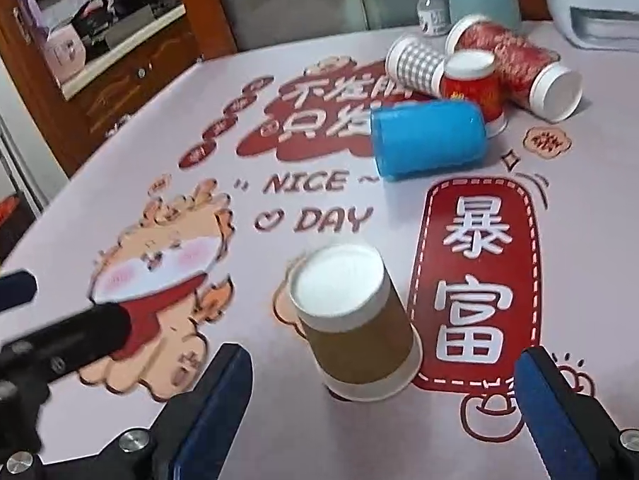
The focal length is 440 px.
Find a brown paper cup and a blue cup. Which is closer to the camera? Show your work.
Brown paper cup: at (364, 340), depth ≈ 22.9 cm
Blue cup: at (442, 133), depth ≈ 38.0 cm
Depths: 22.9 < 38.0
Closer: brown paper cup
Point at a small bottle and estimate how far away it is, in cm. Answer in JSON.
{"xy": [431, 8], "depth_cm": 66.0}
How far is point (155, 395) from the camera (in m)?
0.295
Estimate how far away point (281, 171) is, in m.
0.473
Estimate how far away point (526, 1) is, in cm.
67.9
